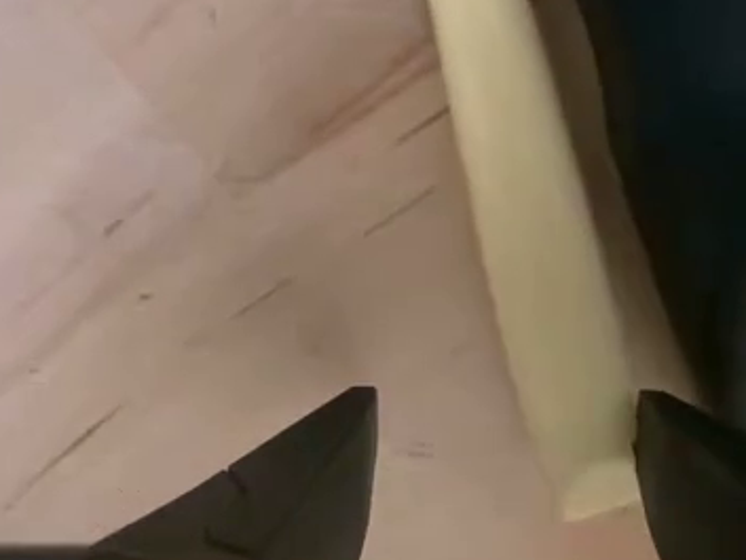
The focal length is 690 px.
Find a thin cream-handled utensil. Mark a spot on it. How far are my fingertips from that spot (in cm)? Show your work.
Where the fingertips would meet: at (519, 417), depth: about 10.9 cm
Thin cream-handled utensil: at (520, 233), depth: about 10.4 cm
Ahead = object depth - fingertip depth = 10.4 - 10.9 = -0.5 cm
Right of the fingertips: about 0.0 cm
Down from the fingertips: about -2.9 cm
Total distance = sqrt(ahead^2 + right^2 + down^2) = sqrt((-0.5)^2 + 0.0^2 + (-2.9)^2) = 2.9 cm
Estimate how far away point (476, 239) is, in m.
0.113
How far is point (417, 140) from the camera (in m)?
0.108
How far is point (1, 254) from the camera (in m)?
0.106
